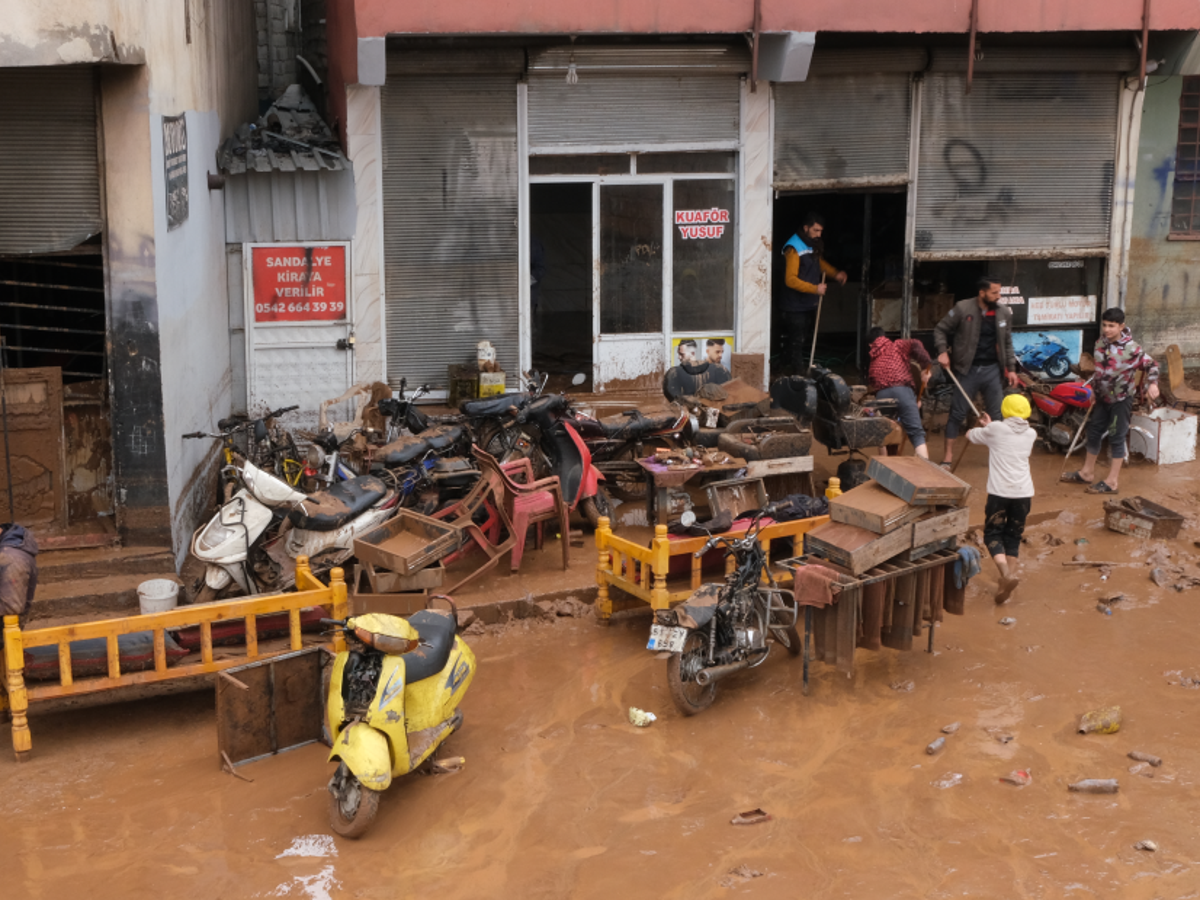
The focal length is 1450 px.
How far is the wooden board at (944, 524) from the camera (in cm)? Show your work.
Opposite edges: (912, 533), (969, 517)
True size ≈ 37.4 cm
Size in the image = √((969 - 912)² + (533 - 517)²) = 59 px
Distance = focal length × true size / size in the image = 1450 × 37.4 / 59 = 919.2 cm
